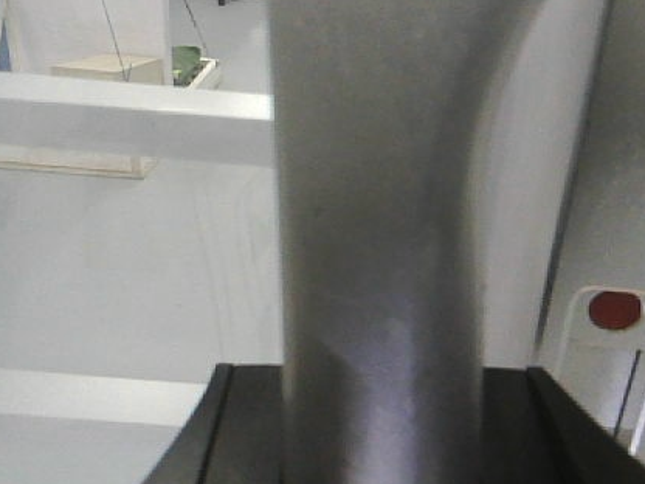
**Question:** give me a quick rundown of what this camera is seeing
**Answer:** A blurry grey column-like shape fills the middle of the view, with dark parts on both sides of its base. Behind it are pale surfaces with white horizontal bars, and a beige box-like item sits near the top left. On the right there's a dark red rounded spot on a pale fitting.

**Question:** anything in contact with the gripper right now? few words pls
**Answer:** Can't tell, view is blocked

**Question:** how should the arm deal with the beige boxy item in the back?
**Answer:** Get a clearer view of it first, then approach slowly and keep clear of the white bar in front of it.

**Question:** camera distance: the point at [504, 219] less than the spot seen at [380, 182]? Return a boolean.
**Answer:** False

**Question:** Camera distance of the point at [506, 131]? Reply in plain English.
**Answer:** Seen from the camera, the point at [506, 131] lies at a depth of 6.9 in.

